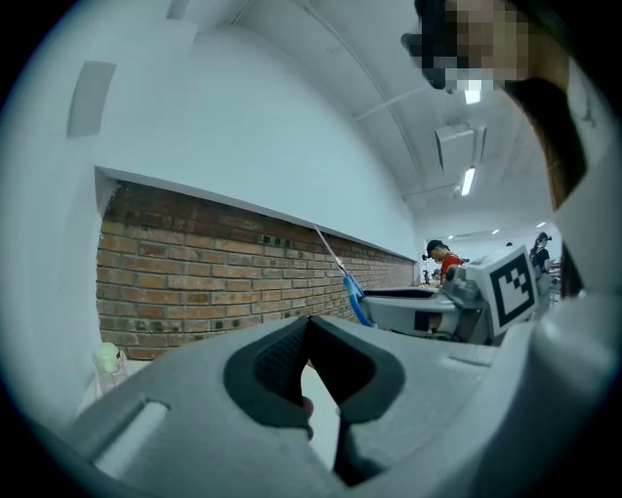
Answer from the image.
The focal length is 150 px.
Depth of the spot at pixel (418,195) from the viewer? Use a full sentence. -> The distance between the lens and the spot at pixel (418,195) is 322 cm.
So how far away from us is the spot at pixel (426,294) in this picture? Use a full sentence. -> Seen from the camera, the spot at pixel (426,294) lies at a depth of 15 cm.
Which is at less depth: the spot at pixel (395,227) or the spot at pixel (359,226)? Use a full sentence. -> Measured from the camera, the closer of the spot at pixel (395,227) and the spot at pixel (359,226) is the spot at pixel (359,226).
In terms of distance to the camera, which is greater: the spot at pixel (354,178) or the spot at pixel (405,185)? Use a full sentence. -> Between the spot at pixel (405,185) and the spot at pixel (354,178), the one that lies farther from the camera is the spot at pixel (405,185).
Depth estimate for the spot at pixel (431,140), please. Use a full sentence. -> The spot at pixel (431,140) is at a depth of 179 cm.
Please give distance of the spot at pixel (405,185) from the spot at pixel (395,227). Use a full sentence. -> The real-world distance between the spot at pixel (405,185) and the spot at pixel (395,227) is approximately 177 cm.
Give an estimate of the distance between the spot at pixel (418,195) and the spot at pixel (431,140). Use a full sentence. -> The straight-line distance between the spot at pixel (418,195) and the spot at pixel (431,140) is 167 cm.
